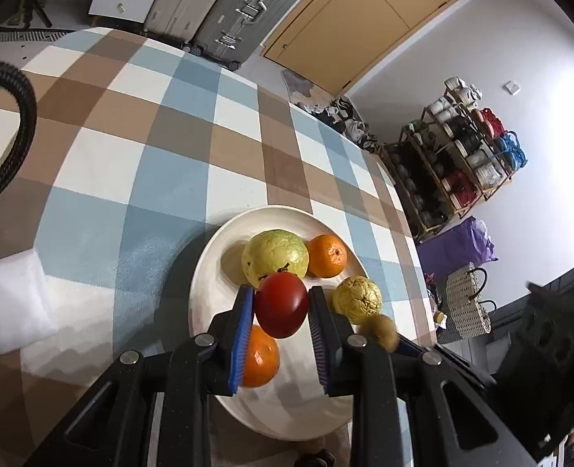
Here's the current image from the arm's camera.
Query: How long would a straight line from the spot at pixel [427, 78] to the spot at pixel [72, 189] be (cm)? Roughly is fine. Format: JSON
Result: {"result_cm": 226}
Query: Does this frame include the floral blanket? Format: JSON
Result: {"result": false}
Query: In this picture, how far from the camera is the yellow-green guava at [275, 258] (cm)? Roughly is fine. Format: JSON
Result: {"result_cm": 17}
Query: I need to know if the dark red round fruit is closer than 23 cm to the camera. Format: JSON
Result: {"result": true}
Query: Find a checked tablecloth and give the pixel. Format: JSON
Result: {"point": [165, 156]}
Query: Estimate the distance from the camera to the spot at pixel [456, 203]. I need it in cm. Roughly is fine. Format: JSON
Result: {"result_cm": 120}
